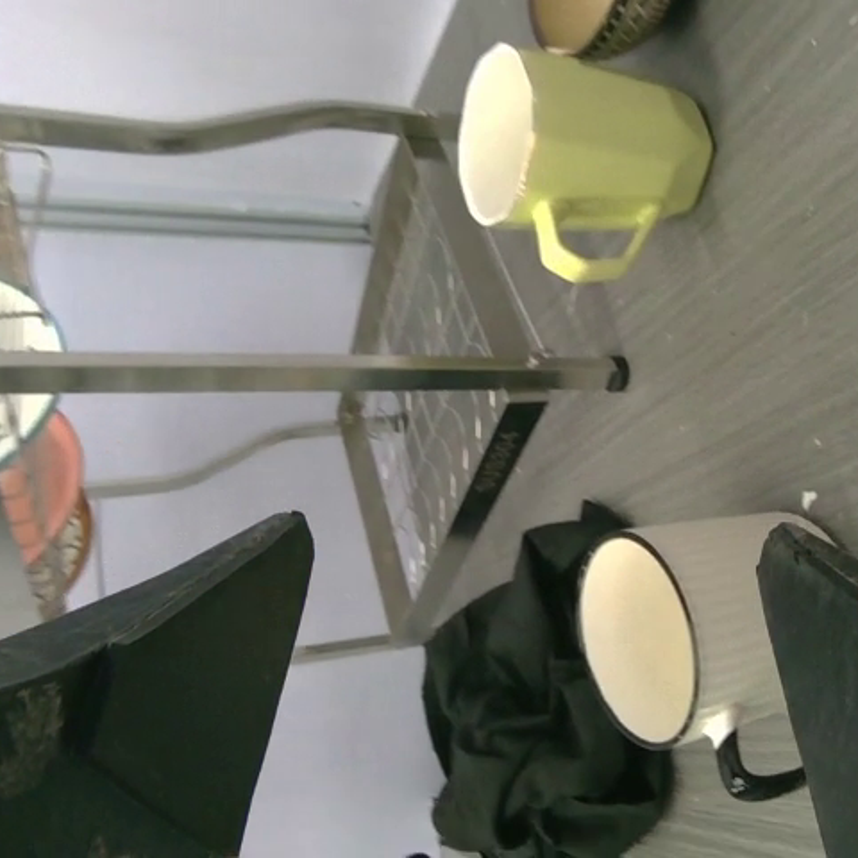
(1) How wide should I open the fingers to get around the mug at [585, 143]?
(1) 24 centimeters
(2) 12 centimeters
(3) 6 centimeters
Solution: (2)
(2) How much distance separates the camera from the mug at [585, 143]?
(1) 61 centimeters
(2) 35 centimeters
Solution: (2)
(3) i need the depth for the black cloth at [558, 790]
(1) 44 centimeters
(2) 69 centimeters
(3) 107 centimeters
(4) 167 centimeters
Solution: (1)
